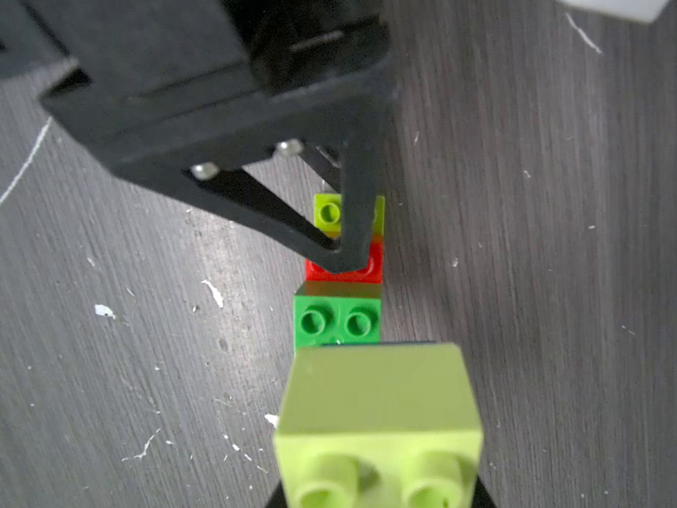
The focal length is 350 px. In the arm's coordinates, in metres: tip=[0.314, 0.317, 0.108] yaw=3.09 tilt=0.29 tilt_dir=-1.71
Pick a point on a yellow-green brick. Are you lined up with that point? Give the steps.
Yellow-green brick: pixel (379, 417)
Going straight down, the gripper lands at: (392, 457)
Error right in the image ≈ -0.003 m
Error up in the image ≈ 0.031 m
Image right, in the arm's axes = (cos(yaw), sin(yaw)) = (cos(3.09), sin(3.09)) = (-0.999, 0.052)
Image up, in the arm's axes = (-sin(yaw), cos(yaw)) = (-0.052, -0.999)
Move = error right × image right + error up × image up = -0.003 × (-0.999, 0.052) + 0.031 × (-0.052, -0.999) = (0.001, -0.031) m
New position = tip + move = (0.314, 0.317) + (0.001, -0.031) = (0.315, 0.286) m
Length of the move = √(0.001² + (-0.031)²) = 0.031 m
Lined up (within 0.02 m)? 0.031 ≥ 0.02, so no
